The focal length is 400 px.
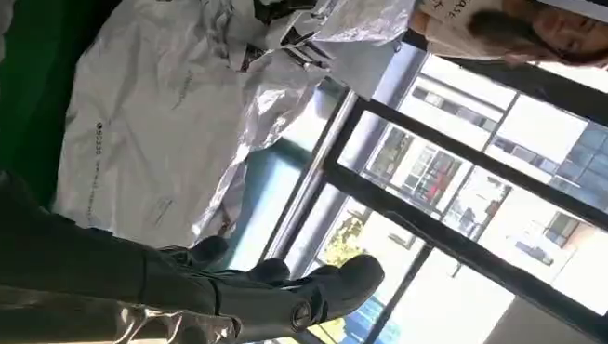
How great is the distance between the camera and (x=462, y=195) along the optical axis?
2895mm

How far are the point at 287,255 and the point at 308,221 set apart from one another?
35.2 cm

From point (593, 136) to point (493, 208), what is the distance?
75.9cm

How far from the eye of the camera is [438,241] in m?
2.846

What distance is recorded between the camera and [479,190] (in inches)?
112.34

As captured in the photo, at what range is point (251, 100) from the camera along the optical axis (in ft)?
1.446

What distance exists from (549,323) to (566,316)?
10.6cm

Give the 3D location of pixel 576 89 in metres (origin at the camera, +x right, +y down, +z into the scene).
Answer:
(1.712, -0.520, 2.631)

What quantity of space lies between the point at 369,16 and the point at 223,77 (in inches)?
6.25

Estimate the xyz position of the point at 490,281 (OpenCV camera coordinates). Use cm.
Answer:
(123.9, 73.0, 278.2)

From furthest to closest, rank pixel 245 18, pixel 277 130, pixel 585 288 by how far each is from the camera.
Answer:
1. pixel 585 288
2. pixel 277 130
3. pixel 245 18

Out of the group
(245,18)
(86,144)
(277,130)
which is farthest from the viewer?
(277,130)

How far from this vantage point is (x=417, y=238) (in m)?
2.994

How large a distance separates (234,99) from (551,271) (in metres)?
2.852

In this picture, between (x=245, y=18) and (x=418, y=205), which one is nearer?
(x=245, y=18)

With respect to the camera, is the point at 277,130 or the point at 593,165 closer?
the point at 277,130

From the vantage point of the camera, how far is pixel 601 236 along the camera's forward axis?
8.372 feet

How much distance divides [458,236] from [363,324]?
1029 millimetres

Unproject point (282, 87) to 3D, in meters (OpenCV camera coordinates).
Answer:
(-0.027, -0.101, 0.478)

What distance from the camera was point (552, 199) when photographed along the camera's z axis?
2.644 meters

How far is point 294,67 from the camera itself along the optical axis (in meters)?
0.490

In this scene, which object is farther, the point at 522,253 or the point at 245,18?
the point at 522,253

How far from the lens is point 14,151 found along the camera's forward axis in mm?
325
